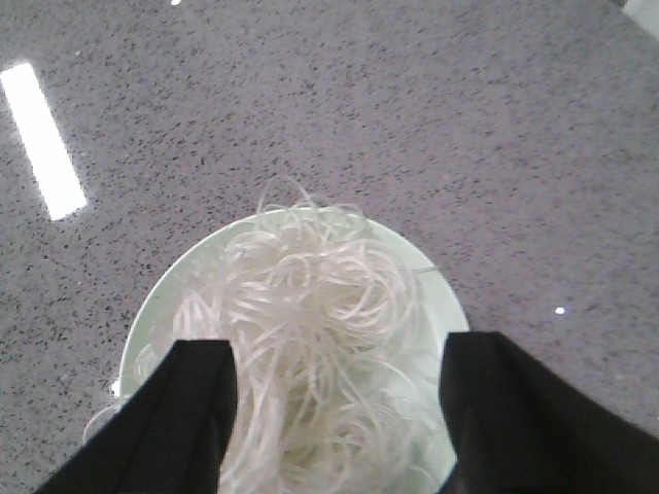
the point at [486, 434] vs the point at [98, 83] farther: the point at [98, 83]
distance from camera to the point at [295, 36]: 0.40 meters
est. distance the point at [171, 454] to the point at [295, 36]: 0.37 meters
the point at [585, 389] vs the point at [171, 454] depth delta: 0.20 meters
